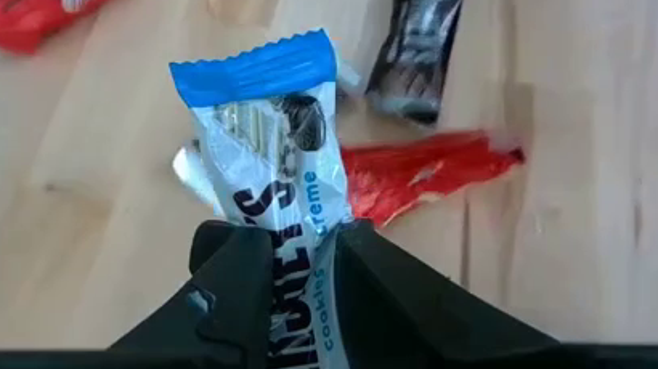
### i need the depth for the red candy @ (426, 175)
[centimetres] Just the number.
18

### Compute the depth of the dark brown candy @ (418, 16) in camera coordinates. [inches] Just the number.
8

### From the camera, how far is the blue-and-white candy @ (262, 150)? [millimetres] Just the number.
98

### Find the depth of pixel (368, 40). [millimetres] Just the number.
225

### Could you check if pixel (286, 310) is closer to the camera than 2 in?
no

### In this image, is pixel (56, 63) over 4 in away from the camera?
yes

